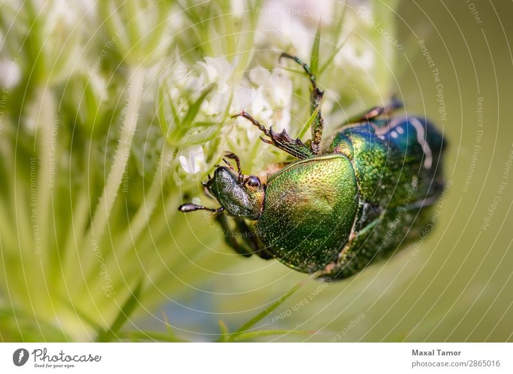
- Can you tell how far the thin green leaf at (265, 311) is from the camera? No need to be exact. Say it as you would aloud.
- forty-six millimetres
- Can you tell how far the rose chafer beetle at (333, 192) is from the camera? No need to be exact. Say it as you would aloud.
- forty-five millimetres
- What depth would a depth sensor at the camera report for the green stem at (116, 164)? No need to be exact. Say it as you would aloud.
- forty-three millimetres
